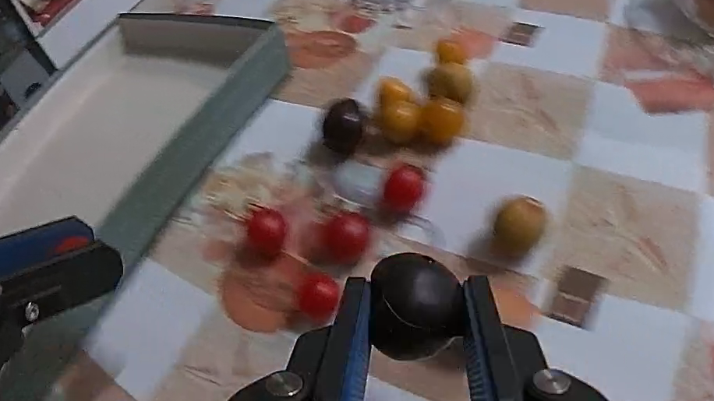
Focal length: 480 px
From the image, the width of the brownish-yellow fruit at 518,226 is estimated at 0.021 meters.
